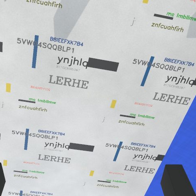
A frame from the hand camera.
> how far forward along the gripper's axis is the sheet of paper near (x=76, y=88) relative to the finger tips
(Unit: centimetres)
9.5 centimetres.
